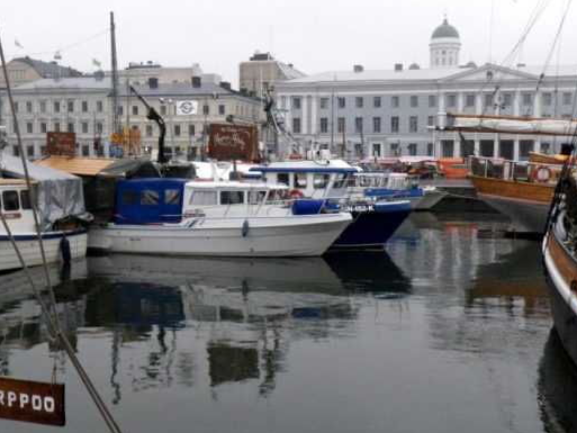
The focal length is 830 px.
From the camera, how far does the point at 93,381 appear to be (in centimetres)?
1342

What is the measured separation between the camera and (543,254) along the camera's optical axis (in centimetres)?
1745

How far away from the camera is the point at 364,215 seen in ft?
100

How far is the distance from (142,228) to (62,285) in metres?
5.79

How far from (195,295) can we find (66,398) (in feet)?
30.0

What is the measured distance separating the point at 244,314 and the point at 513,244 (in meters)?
18.8

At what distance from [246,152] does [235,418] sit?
80.9ft

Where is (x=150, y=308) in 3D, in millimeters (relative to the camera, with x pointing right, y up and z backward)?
(-3309, -2206, -19775)

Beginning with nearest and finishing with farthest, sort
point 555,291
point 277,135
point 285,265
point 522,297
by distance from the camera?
point 555,291
point 522,297
point 285,265
point 277,135

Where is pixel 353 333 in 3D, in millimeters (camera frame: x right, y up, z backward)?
(1347, -2415, -17094)

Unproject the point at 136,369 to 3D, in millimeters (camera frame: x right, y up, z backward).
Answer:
(-2597, -2616, -14137)

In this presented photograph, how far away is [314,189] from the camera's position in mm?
31836

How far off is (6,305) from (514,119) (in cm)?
2479

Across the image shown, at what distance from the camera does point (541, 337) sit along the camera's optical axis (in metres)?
16.6

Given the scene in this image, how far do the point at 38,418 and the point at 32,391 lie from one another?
0.74 feet

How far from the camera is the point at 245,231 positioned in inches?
1077

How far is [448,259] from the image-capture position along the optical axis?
29680 mm

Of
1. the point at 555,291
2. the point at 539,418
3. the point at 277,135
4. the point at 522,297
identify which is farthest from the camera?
the point at 277,135

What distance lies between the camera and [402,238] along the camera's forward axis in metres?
36.5

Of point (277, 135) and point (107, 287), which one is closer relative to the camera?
point (107, 287)

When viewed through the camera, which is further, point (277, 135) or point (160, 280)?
point (277, 135)

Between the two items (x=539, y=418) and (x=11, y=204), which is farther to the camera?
(x=11, y=204)

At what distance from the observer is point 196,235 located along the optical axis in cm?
2780
